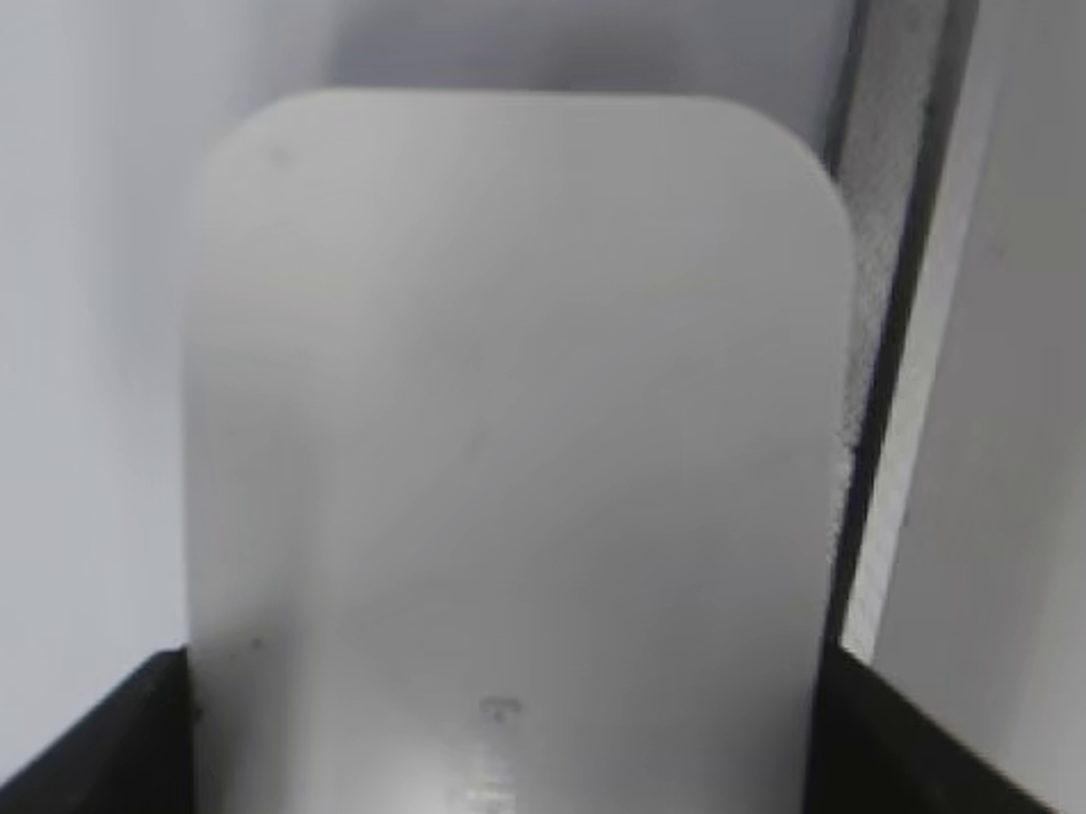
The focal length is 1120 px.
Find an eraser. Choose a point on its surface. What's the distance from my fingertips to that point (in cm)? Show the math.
Where the fingertips would meet: pixel (491, 720), depth ≈ 12.1 cm
Eraser: pixel (509, 434), depth ≈ 10.5 cm
Forward = object depth - fingertip depth = 10.5 - 12.1 = -1.6 cm
Right of the fingertips ≈ 0.2 cm
Down from the fingertips ≈ -3.0 cm
Distance = √(forward² + right² + down²) = √((-1.6)² + 0.2² + (-3.0)²) = 3.4 cm
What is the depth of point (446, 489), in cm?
10.6
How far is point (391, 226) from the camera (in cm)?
10.2
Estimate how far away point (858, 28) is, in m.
0.136
